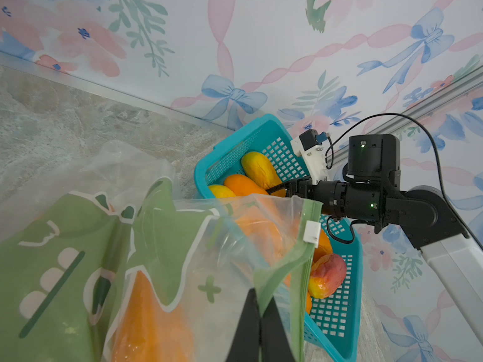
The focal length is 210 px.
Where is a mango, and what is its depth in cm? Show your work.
Position in the image: (329, 269)
Edge pixels: (323, 298), (331, 254)
Apparent size = sqrt((331 - 323)^2 + (298 - 254)^2) = 45 px
True size: about 7.6 cm
Distance from the camera = focal length * true size / apparent size = 210 * 7.6 / 45 = 35.5 cm
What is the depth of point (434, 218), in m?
0.265
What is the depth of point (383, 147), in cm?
30.5
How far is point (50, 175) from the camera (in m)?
0.239
